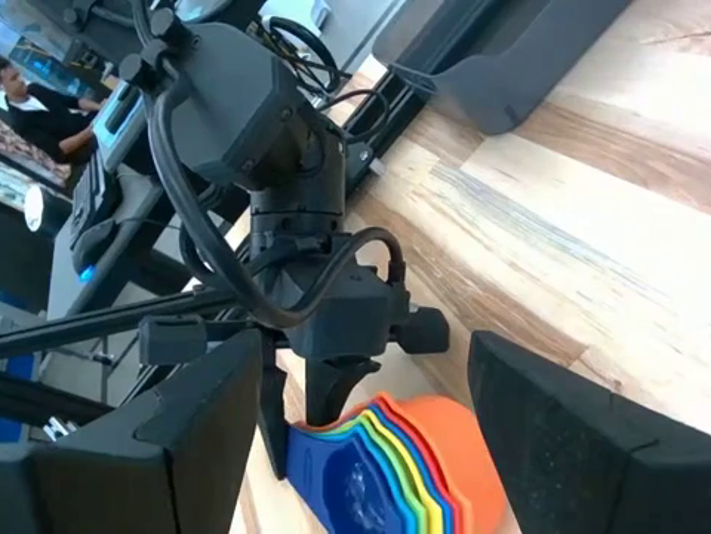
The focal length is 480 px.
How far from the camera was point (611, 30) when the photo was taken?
36.5 cm

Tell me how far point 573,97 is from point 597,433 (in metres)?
0.35

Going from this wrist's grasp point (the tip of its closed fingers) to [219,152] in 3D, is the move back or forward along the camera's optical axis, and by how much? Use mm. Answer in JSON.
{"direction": "forward", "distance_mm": 105}

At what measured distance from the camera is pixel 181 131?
0.732ft

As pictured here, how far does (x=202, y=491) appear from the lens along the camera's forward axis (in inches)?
2.65

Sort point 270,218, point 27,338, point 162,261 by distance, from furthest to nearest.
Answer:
1. point 162,261
2. point 27,338
3. point 270,218

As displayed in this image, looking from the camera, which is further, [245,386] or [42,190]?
[42,190]

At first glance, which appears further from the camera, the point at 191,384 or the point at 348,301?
the point at 348,301

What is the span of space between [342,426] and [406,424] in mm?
38

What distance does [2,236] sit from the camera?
302.8 centimetres

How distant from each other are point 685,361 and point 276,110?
0.734ft

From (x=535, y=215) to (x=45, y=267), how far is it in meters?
3.58

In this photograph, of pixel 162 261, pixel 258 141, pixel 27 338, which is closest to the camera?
pixel 258 141

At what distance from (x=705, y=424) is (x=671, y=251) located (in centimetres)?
9.0

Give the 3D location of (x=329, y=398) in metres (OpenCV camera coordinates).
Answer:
(-0.016, 0.078, 0.287)

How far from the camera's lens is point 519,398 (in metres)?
0.09

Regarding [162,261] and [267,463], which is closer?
[267,463]

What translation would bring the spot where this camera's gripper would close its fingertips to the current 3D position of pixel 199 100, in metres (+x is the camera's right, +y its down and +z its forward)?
(-0.078, -0.098, 0.113)

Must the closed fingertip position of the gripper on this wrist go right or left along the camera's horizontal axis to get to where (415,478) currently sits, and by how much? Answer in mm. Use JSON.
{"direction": "right", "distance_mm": 24}

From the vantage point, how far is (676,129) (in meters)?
0.29

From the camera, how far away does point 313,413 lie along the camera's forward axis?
29.2 centimetres

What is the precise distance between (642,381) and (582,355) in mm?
31

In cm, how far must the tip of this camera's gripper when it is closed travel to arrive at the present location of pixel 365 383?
26.3

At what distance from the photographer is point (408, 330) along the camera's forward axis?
303 millimetres

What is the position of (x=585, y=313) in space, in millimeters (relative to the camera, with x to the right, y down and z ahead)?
(129, 26, 277)

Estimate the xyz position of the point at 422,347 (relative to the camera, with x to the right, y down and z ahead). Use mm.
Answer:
(43, 52, 313)

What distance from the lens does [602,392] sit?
78mm
